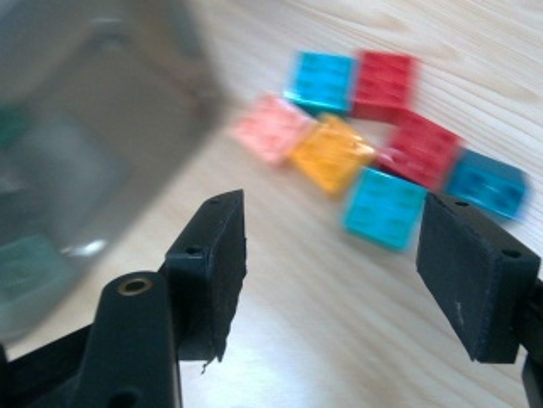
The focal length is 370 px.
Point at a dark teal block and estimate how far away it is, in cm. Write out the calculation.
Position in the image: (387, 199)
Opposite edges: (372, 241), (397, 177)
Size in the image = √((397 - 372)² + (241 - 177)²) = 69 px
Actual size ≈ 3.3 cm
Depth = focal length × actual size / size in the image = 370 × 3.3 / 69 = 17.7 cm
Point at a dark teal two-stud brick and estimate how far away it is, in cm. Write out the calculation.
Position in the image: (487, 182)
Opposite edges: (453, 169), (522, 197)
Size in the image = √((522 - 453)² + (197 - 169)²) = 74 px
Actual size ≈ 3.2 cm
Depth = focal length × actual size / size in the image = 370 × 3.2 / 74 = 16.0 cm
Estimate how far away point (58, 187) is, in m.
0.22
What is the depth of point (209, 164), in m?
0.21
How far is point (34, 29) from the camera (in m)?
0.25
